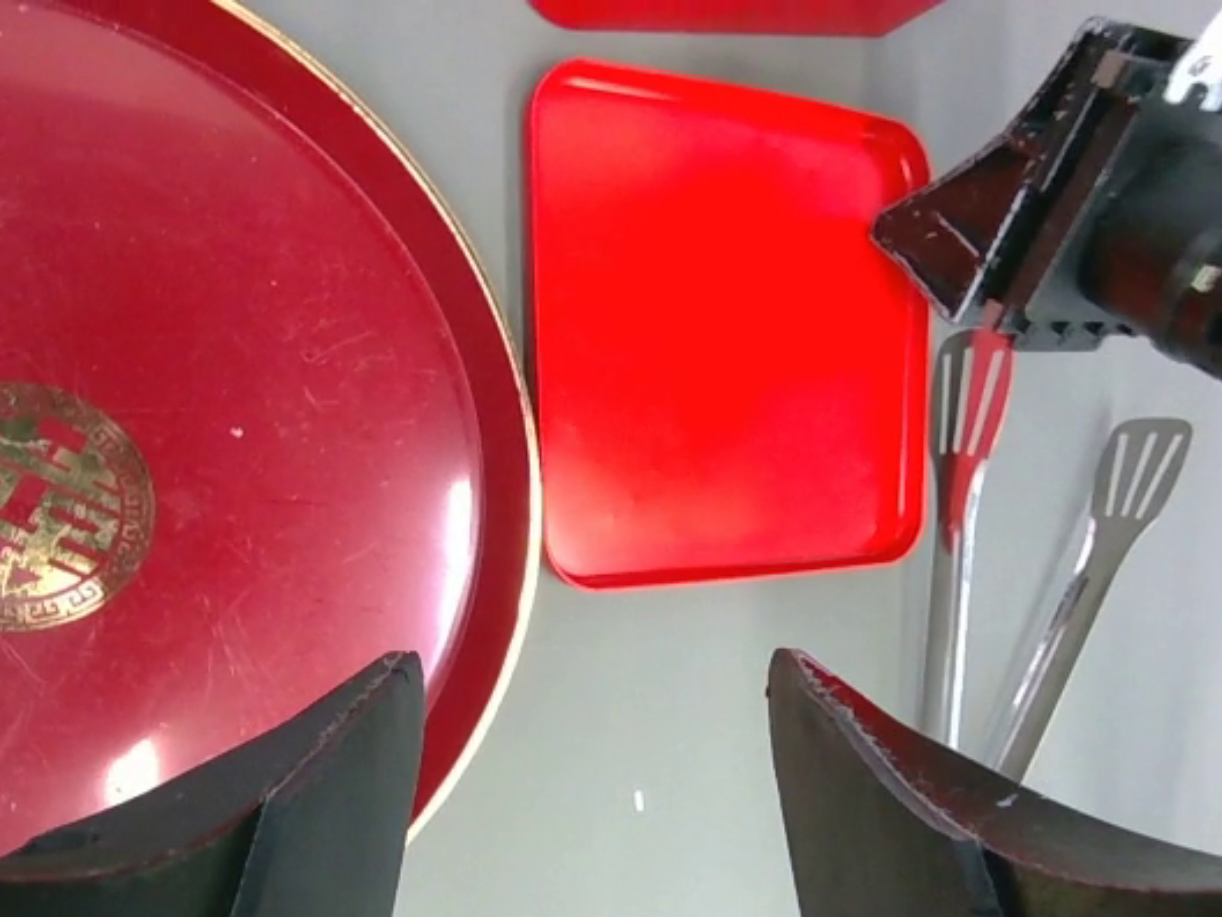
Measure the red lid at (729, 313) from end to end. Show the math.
Physical size ≈ 19.3 cm
Opposite edges: (729, 86), (729, 577)
Apparent size = 577 − 86 = 491 px
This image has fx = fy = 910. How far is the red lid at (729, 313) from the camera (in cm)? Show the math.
Depth = focal length × physical size ÷ apparent size = 910 × 19.3 ÷ 491 = 35.8 cm
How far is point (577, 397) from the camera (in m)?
0.334
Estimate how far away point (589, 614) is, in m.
0.345
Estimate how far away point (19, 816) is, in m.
0.263
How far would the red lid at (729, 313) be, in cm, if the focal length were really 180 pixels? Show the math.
Depth = focal length × physical size ÷ apparent size = 180 × 19.3 ÷ 491 = 7.1 cm
